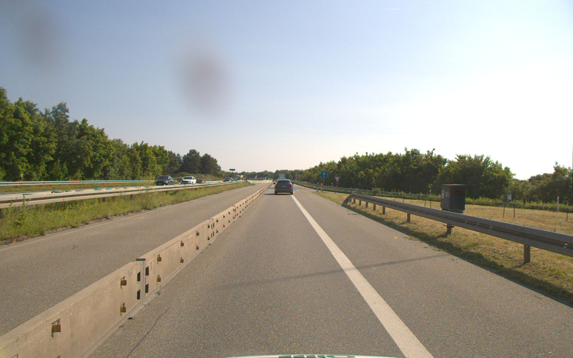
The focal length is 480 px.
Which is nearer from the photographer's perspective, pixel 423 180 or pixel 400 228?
pixel 400 228

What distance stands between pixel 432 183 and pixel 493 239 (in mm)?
52624

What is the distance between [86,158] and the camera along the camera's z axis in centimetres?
6049

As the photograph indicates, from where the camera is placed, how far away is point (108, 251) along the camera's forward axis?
10018 mm

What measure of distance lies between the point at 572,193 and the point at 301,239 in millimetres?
43215

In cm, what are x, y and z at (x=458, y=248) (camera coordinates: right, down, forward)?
(369, 153, 1060)

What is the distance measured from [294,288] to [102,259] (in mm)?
4221

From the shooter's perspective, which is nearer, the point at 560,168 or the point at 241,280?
the point at 241,280

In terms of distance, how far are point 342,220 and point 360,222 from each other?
967mm

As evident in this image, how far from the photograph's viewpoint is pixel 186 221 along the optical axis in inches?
677

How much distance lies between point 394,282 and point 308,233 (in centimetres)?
655

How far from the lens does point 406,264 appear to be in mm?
8848

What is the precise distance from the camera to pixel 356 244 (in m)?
11.2

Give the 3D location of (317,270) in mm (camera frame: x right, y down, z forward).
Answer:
(443, 1492, 7997)

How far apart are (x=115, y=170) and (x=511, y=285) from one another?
75.8 m

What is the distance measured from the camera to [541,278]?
7313 millimetres

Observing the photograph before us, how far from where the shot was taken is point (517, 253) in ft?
31.6

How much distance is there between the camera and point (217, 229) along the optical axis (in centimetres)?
1221

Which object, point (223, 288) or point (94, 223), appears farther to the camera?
point (94, 223)

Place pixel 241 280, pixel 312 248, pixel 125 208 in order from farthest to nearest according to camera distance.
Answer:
pixel 125 208 → pixel 312 248 → pixel 241 280

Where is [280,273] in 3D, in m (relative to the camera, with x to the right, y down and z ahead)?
(-0.16, 1.48, 7.74)

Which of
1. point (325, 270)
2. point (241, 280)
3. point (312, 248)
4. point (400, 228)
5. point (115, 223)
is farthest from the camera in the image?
point (115, 223)

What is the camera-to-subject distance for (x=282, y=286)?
6.85 metres
